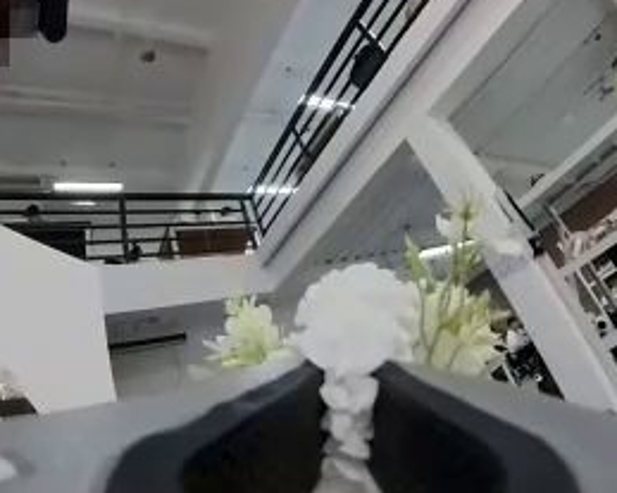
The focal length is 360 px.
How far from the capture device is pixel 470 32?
171.1cm

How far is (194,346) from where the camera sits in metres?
4.462

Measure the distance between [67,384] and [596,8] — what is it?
4048 mm

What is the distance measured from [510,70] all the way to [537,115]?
96.3 cm

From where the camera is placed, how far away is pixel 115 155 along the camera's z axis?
20.248 feet

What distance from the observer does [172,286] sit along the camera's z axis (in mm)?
3478

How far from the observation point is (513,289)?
172.6 centimetres

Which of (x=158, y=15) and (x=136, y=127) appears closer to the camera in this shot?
(x=158, y=15)

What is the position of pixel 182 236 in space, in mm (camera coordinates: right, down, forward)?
(-1427, -86, 4037)

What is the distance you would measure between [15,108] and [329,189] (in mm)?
5235

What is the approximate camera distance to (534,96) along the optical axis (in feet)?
8.855

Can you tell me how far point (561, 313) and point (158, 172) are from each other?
23.232 ft

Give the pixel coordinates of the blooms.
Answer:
(358, 310)

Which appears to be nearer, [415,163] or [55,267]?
[55,267]

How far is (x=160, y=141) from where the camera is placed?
6.292 metres

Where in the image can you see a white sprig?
[353,406]

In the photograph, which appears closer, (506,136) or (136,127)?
(506,136)

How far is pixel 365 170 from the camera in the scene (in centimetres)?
254.6

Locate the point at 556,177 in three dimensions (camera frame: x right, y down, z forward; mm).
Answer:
(1322, -336, 1650)
